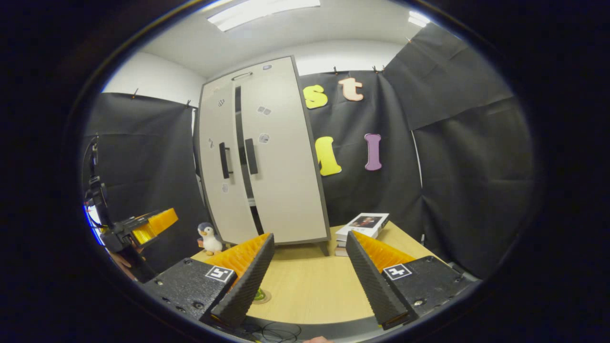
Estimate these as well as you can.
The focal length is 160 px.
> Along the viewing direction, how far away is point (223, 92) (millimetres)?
542 mm
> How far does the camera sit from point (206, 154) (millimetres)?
581 mm
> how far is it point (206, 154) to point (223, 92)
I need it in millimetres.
341 mm
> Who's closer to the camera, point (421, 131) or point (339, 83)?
Point (421, 131)
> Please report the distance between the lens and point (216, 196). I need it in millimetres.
598 mm
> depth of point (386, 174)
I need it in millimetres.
1009 mm
